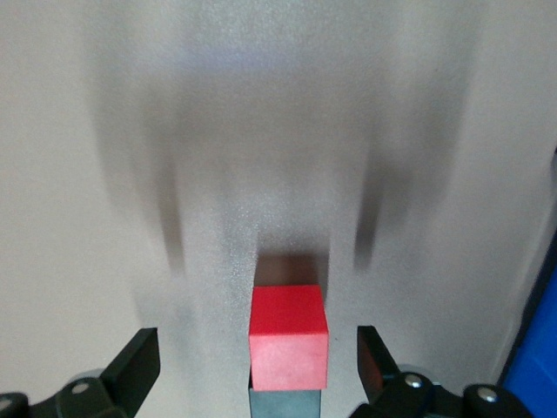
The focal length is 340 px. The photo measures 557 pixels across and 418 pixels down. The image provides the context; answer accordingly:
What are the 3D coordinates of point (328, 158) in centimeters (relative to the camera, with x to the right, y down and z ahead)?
(2.1, -2.3, 14.8)

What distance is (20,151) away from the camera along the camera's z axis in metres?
0.147

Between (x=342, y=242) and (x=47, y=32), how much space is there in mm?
151

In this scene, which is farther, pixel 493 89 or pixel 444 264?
pixel 444 264

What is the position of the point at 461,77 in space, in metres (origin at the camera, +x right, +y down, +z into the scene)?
(0.073, -0.053, 0.134)

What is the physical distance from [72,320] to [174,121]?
130 millimetres

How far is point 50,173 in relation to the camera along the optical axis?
151 millimetres

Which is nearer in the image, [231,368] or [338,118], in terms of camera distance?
[338,118]

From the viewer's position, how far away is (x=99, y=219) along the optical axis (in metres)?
0.160

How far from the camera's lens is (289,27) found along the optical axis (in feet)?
0.418

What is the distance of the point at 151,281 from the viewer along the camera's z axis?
0.175 metres

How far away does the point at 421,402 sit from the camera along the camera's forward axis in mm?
94

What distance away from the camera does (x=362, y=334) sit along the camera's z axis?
13.9 centimetres

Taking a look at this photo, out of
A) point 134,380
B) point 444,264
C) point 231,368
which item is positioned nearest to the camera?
point 134,380

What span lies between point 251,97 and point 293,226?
6.2cm

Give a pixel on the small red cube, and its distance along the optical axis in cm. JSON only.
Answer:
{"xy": [288, 346], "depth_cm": 14.4}

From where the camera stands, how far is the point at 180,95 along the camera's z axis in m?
0.138

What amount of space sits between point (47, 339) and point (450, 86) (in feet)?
0.800
